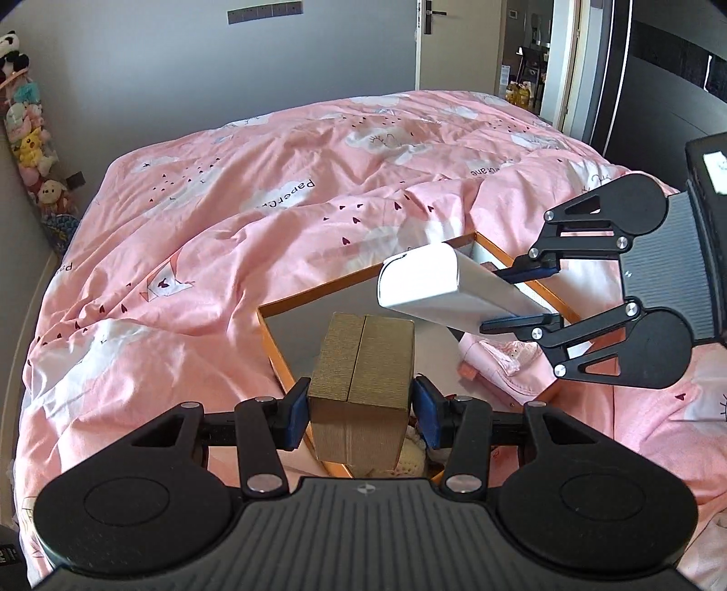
[request] the depth at the pink duvet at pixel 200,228? Reply in plain English.
[reply] I'd estimate 57.1 cm.
[request] 10 cm: is the small gold-brown ribbed cardboard box at pixel 362,376 wider than that?
[reply] No.
[request] depth from camera for the small gold-brown ribbed cardboard box at pixel 362,376
Reply in plain English.
[reply] That's 13.6 cm.
[request] How far off is the small gold-brown ribbed cardboard box at pixel 362,376 from the pink duvet at pixel 200,228? Reply in plain English.
[reply] I get 55.9 cm.
